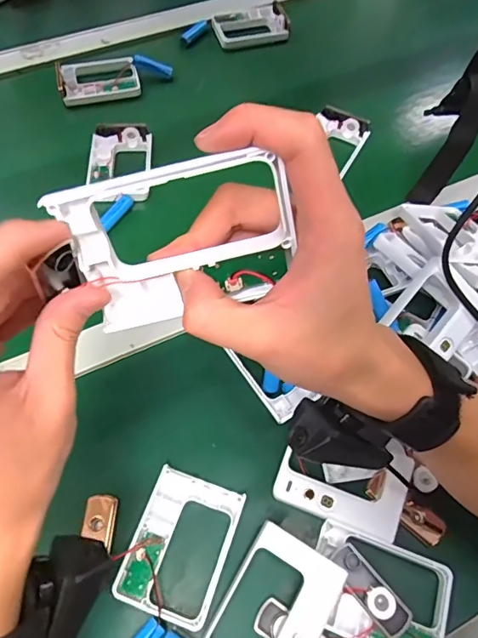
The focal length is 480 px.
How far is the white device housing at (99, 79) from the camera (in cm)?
61.4
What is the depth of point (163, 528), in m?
0.344
